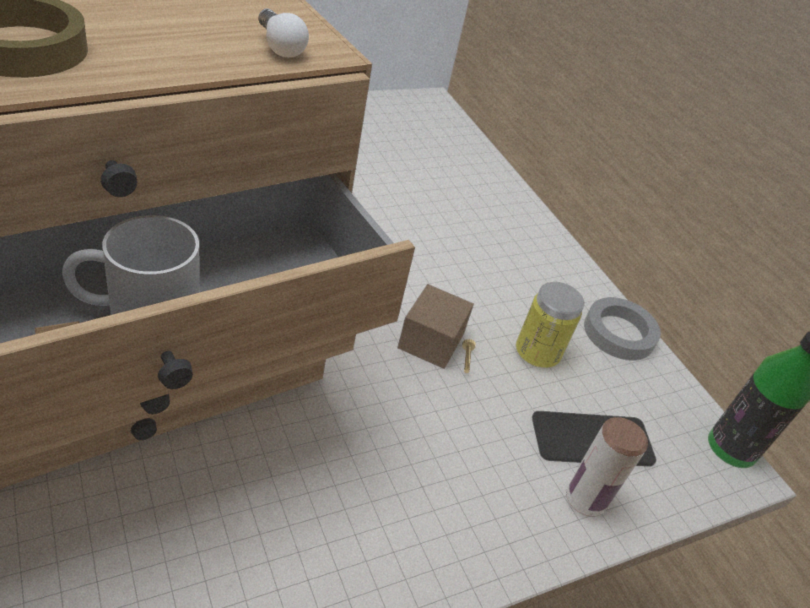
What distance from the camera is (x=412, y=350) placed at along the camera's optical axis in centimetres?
103.9

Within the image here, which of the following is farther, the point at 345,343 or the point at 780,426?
the point at 780,426

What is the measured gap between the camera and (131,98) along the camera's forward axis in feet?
2.515

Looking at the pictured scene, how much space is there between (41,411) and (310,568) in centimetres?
34.3

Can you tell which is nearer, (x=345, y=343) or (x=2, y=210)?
(x=2, y=210)

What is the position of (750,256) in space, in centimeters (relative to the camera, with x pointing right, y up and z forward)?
(119.0, 16.4, 255.7)

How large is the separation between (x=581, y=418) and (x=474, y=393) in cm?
14.8

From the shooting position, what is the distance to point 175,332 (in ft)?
1.972

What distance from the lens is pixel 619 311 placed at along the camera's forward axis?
117.8 cm

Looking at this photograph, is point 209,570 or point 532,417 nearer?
point 209,570

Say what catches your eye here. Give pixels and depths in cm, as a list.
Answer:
- box (434,326): 100.4 cm
- bulb (284,32): 64.4 cm

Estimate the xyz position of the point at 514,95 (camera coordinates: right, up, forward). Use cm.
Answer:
(46.0, 87.5, 312.3)

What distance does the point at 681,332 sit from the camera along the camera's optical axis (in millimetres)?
2195

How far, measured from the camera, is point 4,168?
22.01 inches

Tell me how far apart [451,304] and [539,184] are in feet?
5.625

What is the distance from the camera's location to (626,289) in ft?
7.539

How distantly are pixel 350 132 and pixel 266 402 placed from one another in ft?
1.267

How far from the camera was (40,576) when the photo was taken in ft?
2.417
